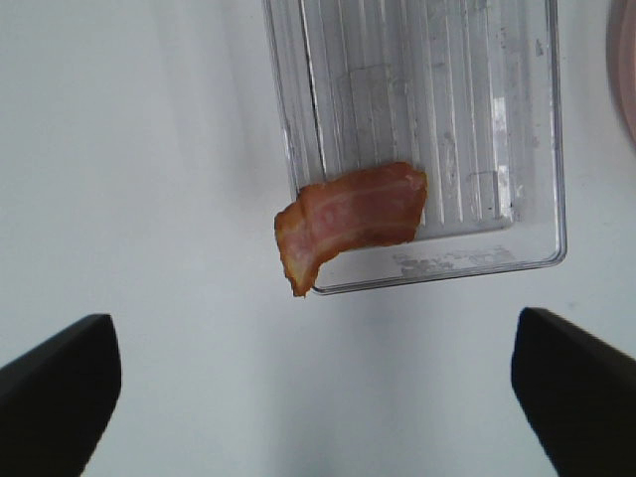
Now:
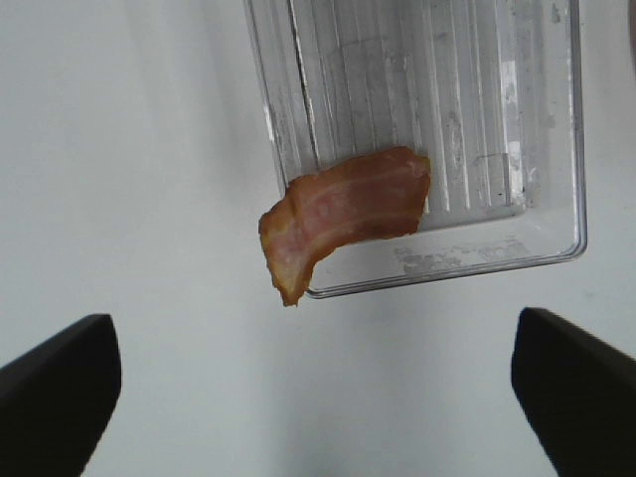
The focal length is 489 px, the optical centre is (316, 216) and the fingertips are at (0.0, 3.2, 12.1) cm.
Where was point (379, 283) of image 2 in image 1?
[379, 283]
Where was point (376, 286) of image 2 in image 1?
[376, 285]
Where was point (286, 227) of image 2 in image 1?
[297, 226]
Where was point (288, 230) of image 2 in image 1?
[299, 229]
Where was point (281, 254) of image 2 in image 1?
[293, 250]
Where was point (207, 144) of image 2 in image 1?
[226, 154]
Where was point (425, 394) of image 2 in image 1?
[419, 394]
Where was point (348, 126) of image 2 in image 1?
[353, 143]
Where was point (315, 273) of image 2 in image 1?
[320, 273]
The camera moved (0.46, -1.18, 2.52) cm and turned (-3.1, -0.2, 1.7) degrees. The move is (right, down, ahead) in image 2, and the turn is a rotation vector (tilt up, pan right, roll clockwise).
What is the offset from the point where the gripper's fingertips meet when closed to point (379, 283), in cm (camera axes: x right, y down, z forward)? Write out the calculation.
Same point in image 1: (379, 283)
Lens distortion: small
With the camera's turn undone = (379, 283) rotated by (3.1, 0.2, -1.7) degrees = (382, 254)
Disparity in y = 254 − 283 = -29 px
Pixels from centre = 254 − 216 = 38 px
Depth = (focal length × move down − pixels from centre × move ahead) / disparity = (489 × (-1.18) − 38 × 2.52) / (-29) = (-577.02 − 95.76) / (-29) = -672.78 / (-29) = 23.2 cm
Right of the camera = (x − centre x) × depth / focal length = (379 − 316) × 23.2 / 489 = 3.0 cm
Down from the camera = (y − centre y) × depth / focal length = (283 − 216) × 23.2 / 489 = 3.2 cm
Offset = (right, down, depth) − fingertips = (3.0, 3.2, 23.2) − (0.0, 3.2, 12.1) = (3.0, 0.0, 11.1) cm
Between the fingers? no
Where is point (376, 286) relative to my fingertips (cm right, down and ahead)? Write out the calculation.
Same point in image 1: (376, 285)
Lens distortion: small
With the camera's turn undone = (376, 285) rotated by (3.1, 0.2, -1.7) degrees = (379, 256)
Disparity in y = 256 − 286 = -30 px
Pixels from centre = 256 − 216 = 40 px
Depth = (focal length × move down − pixels from centre × move ahead) / disparity = (489 × (-1.18) − 40 × 2.52) / (-30) = (-577.02 − 100.8) / (-30) = -677.82 / (-30) = 22.6 cm
Right of the camera = (x − centre x) × depth / focal length = (376 − 316) × 22.6 / 489 = 2.8 cm
Down from the camera = (y − centre y) × depth / focal length = (286 − 216) × 22.6 / 489 = 3.2 cm
Offset = (right, down, depth) − fingertips = (2.8, 3.2, 22.6) − (0.0, 3.2, 12.1) = (2.8, 0.0, 10.5) cm
Between the fingers? no
